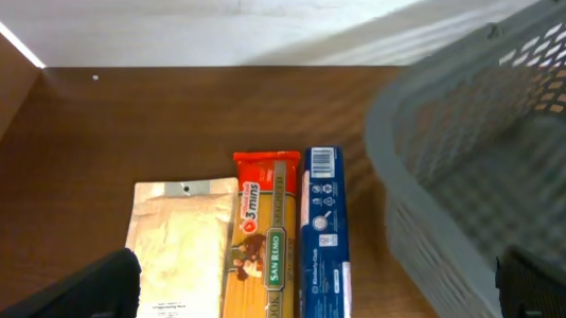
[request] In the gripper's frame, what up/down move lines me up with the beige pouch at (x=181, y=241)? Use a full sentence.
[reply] For the arm to point straight at the beige pouch at (x=181, y=241), its up/down shift in the gripper's own frame is 25.1 centimetres down.
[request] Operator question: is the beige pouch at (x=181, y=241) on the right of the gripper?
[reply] nope
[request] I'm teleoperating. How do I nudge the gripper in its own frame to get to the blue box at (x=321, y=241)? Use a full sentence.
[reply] Using the gripper's own axes, the move from the fingertips to the blue box at (x=321, y=241) is 1.2 centimetres left, 21.3 centimetres down and 25.1 centimetres forward.
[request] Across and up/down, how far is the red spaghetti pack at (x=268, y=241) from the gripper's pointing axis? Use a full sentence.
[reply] The alignment correction needed for the red spaghetti pack at (x=268, y=241) in the gripper's frame is 8.4 centimetres left and 24.2 centimetres down.
